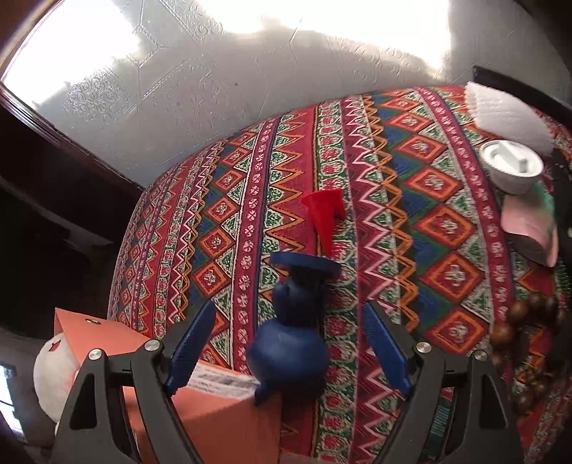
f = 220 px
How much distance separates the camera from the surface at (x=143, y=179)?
Approximately 53.5 cm.
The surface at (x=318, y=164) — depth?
24.7 cm from the camera.
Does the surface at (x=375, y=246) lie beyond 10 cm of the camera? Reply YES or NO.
YES
